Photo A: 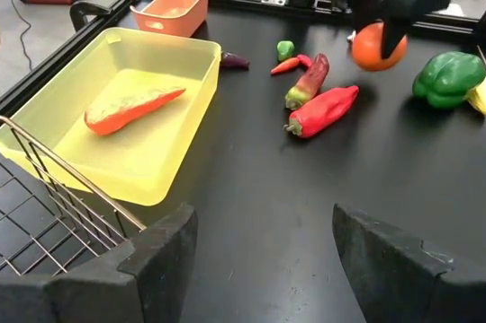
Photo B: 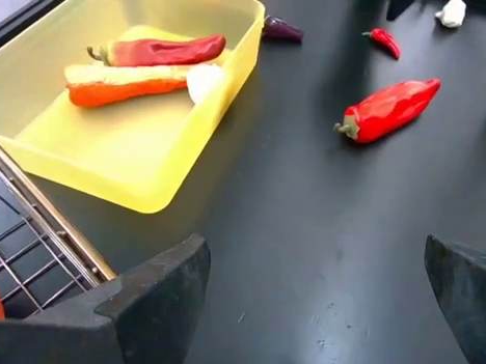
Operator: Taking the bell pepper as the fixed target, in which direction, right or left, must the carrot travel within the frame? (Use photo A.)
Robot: right
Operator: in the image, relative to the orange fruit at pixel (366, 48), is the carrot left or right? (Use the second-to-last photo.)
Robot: left
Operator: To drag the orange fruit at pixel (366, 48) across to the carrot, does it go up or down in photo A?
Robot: down
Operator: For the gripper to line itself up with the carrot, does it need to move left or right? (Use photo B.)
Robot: left
